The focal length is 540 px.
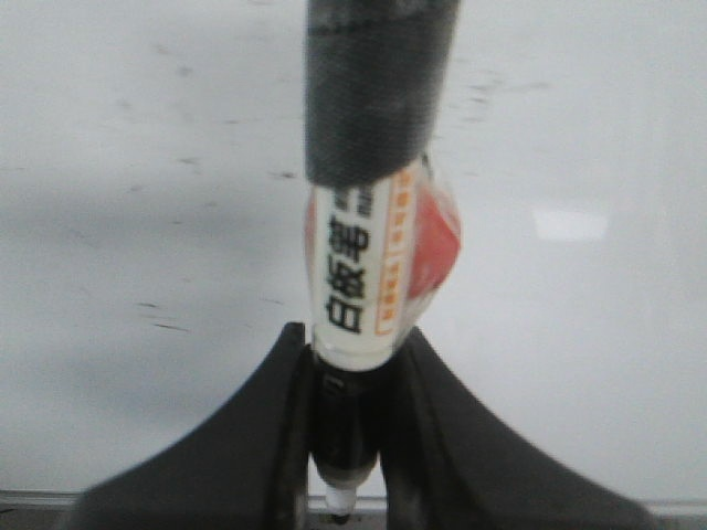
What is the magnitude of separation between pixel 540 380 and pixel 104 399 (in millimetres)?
197

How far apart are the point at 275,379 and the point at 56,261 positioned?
136 mm

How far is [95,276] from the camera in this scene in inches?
7.69

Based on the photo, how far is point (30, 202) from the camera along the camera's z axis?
0.175 meters

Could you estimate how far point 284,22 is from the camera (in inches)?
5.34

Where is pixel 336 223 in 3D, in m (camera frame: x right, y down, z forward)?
(-0.002, -0.002, 0.070)

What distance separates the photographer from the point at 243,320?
21.0 cm

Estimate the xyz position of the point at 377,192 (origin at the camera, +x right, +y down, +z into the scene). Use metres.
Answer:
(0.003, -0.006, 0.066)

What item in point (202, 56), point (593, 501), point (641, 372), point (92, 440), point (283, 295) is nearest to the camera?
point (593, 501)

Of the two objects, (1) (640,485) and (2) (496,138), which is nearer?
(2) (496,138)

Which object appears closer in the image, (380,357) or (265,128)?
(380,357)

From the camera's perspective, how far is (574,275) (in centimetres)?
19.8

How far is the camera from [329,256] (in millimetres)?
74

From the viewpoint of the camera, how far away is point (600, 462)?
0.291 meters

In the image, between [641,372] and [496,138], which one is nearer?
[496,138]

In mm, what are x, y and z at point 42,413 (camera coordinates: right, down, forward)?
(-145, 81, 254)

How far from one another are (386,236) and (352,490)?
0.063 m

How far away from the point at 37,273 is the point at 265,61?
0.119 metres

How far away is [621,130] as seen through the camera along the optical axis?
0.510 ft

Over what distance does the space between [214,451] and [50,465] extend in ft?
0.914

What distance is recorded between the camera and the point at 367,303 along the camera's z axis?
7.6 cm

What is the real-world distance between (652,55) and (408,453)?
0.120m

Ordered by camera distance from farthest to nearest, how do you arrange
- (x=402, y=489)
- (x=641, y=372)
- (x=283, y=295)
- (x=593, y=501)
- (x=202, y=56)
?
(x=641, y=372)
(x=283, y=295)
(x=202, y=56)
(x=402, y=489)
(x=593, y=501)
